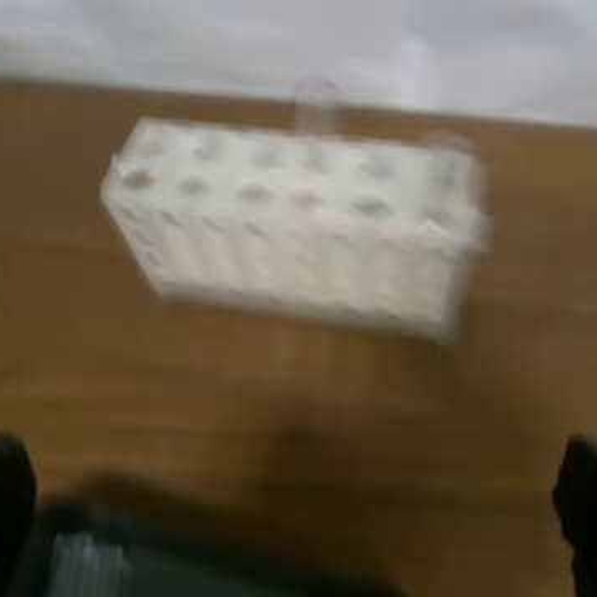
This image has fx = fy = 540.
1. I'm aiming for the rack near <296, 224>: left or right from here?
Left
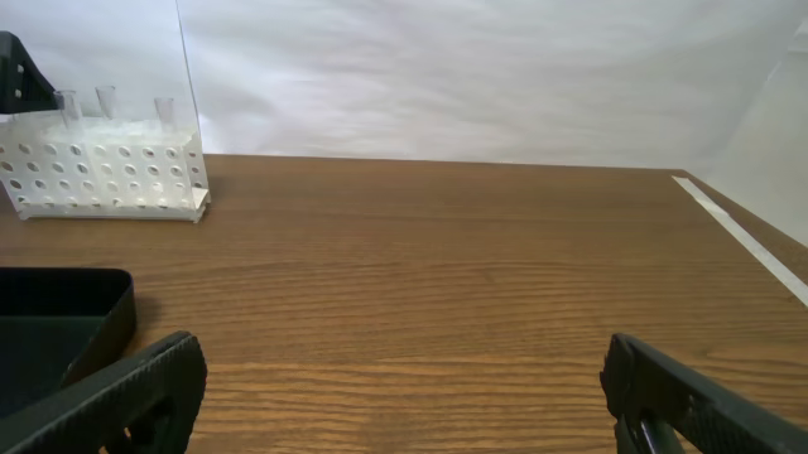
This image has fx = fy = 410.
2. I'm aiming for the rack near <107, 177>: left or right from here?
Left
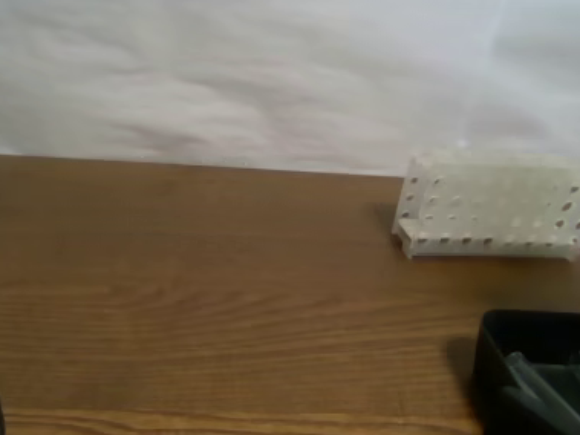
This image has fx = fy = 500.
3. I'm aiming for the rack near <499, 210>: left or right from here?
Right
